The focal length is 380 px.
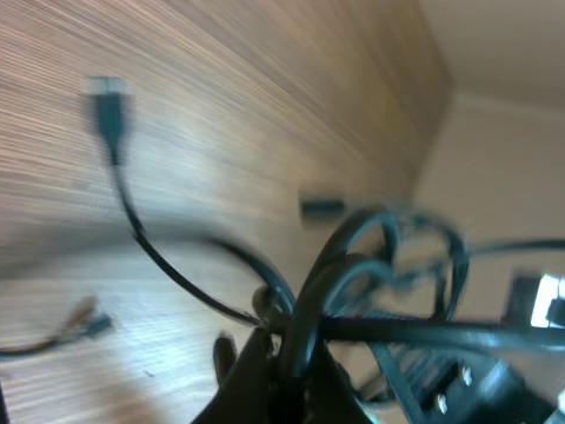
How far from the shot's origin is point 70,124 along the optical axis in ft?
0.895

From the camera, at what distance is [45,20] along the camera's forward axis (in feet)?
0.788

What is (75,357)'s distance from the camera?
34.5 cm

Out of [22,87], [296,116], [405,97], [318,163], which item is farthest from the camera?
[405,97]

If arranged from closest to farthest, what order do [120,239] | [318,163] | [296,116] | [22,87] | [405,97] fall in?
[22,87]
[120,239]
[296,116]
[318,163]
[405,97]

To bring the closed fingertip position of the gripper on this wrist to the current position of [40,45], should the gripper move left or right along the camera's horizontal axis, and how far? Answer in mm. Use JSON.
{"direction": "left", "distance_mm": 154}

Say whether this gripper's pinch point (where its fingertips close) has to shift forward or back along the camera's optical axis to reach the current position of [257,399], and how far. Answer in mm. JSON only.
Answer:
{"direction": "back", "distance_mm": 35}

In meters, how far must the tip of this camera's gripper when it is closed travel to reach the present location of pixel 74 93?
0.255

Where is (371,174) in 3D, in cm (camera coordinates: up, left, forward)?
(6.7, -16.2, 69.4)

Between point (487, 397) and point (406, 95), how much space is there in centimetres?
59.2

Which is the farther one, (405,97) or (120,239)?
(405,97)

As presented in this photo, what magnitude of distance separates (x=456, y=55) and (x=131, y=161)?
661 mm

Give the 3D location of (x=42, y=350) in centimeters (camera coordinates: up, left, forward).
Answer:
(-11.5, 19.9, 31.7)

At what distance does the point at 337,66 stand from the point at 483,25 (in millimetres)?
278

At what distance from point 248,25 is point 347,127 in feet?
0.817

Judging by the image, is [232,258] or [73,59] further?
[232,258]

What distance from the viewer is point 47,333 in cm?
31.5

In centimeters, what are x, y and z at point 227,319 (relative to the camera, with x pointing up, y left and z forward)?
(-14.3, 7.2, 50.6)

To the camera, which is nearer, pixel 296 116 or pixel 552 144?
pixel 296 116

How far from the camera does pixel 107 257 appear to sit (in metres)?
0.335

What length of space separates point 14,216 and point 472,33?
68.5 cm

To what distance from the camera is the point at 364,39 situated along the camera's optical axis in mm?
523

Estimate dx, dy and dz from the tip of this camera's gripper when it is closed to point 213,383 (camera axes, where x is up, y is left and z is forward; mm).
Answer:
(-207, 97, 441)

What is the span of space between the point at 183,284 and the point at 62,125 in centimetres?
20.9

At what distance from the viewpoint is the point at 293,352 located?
0.252 ft

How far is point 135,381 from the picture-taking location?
0.414 metres

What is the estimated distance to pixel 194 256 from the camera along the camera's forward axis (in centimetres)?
41.7
